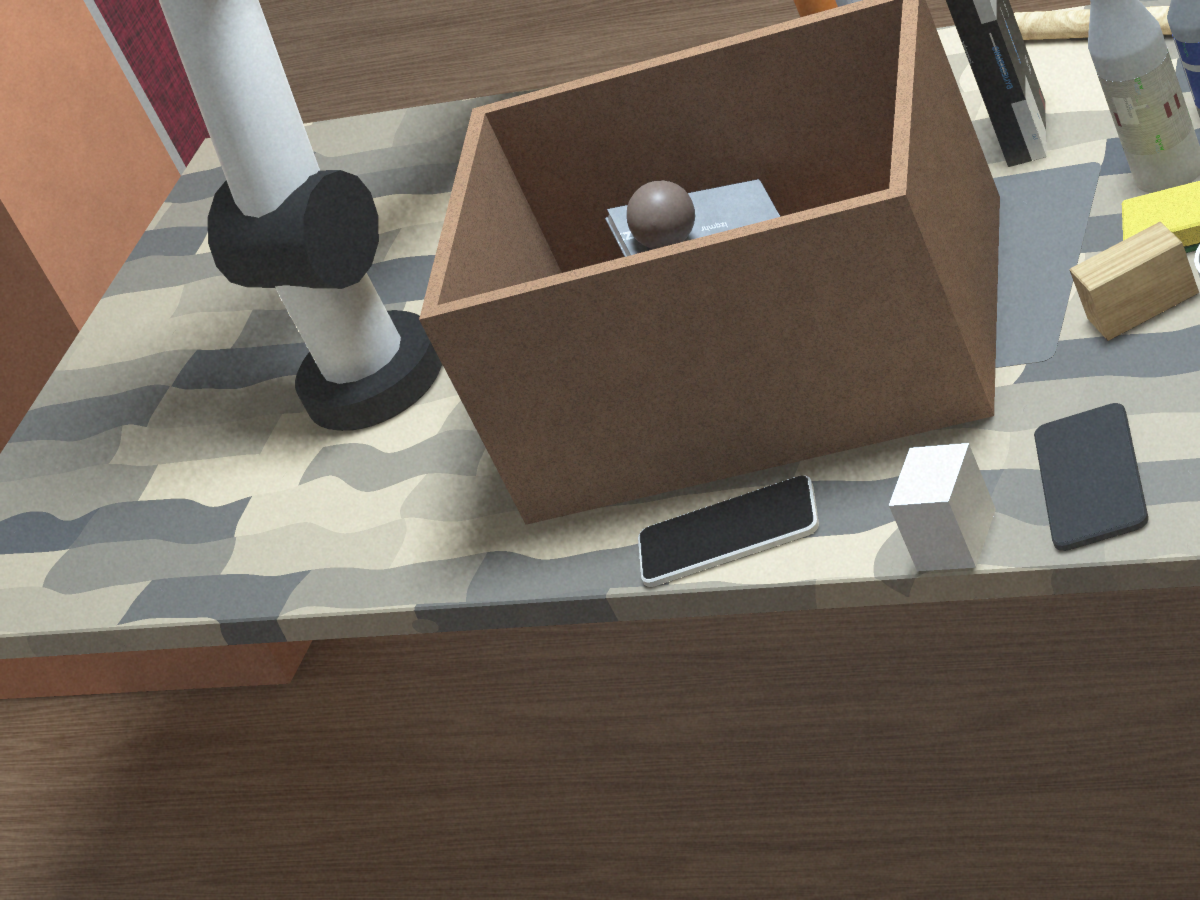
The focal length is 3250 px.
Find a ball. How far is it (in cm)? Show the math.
Location: (660, 214)
Endpoints: (627, 221), (693, 205)
Size in pixels = sqrt((693 - 627)**2 + (221 - 205)**2) = 68 px
Physical size ~ 5.5 cm
Depth = focal length * physical size / size in pixels = 3250 * 5.5 / 68 = 262.9 cm
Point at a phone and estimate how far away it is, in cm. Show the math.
Location: (727, 531)
Endpoints: (640, 560), (815, 501)
Size in pixels = sqrt((815 - 640)**2 + (560 - 501)**2) = 185 px
Physical size ~ 14.6 cm
Depth = focal length * physical size / size in pixels = 3250 * 14.6 / 185 = 256.5 cm
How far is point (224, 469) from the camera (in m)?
2.907
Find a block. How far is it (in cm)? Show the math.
Location: (1134, 280)
Endpoints: (1083, 307), (1185, 253)
Size in pixels = sqrt((1185 - 1083)**2 + (307 - 253)**2) = 115 px
Physical size ~ 8.9 cm
Depth = focal length * physical size / size in pixels = 3250 * 8.9 / 115 = 251.5 cm
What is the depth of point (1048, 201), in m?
2.739
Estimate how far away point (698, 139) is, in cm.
275.2
